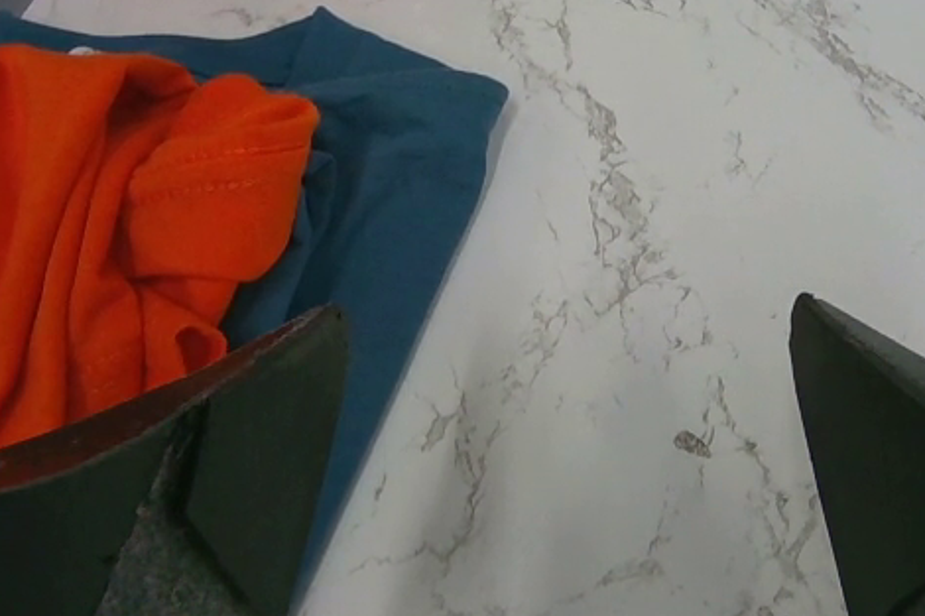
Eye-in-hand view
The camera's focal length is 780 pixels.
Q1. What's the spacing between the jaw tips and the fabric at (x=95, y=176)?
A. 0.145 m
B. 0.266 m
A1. A

